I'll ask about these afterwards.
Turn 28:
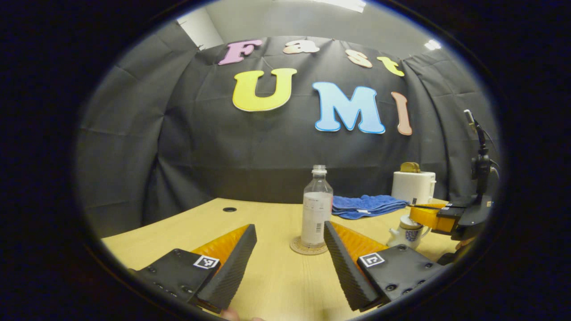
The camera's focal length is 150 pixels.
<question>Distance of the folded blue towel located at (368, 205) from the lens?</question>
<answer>484 mm</answer>
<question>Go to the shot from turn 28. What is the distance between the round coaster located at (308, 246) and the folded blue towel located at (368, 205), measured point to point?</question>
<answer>358 mm</answer>
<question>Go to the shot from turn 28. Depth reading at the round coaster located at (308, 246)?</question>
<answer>266 mm</answer>
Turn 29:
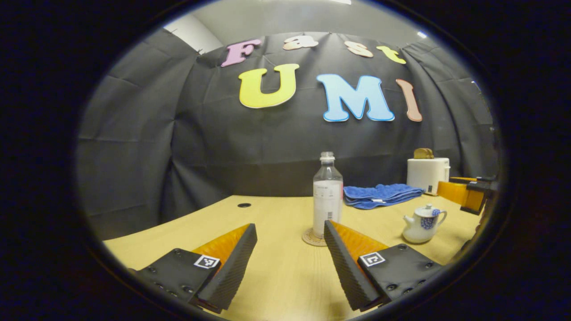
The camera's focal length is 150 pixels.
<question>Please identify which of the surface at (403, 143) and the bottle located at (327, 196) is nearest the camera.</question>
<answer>the bottle located at (327, 196)</answer>
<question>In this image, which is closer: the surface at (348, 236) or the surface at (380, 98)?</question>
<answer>the surface at (348, 236)</answer>
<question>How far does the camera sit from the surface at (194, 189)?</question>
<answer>682 mm</answer>
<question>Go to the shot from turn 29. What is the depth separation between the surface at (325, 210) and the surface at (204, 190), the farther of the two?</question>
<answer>414 mm</answer>
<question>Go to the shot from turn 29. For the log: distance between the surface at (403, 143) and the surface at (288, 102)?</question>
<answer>637 mm</answer>
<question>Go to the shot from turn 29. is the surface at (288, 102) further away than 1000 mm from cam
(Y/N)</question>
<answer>N</answer>
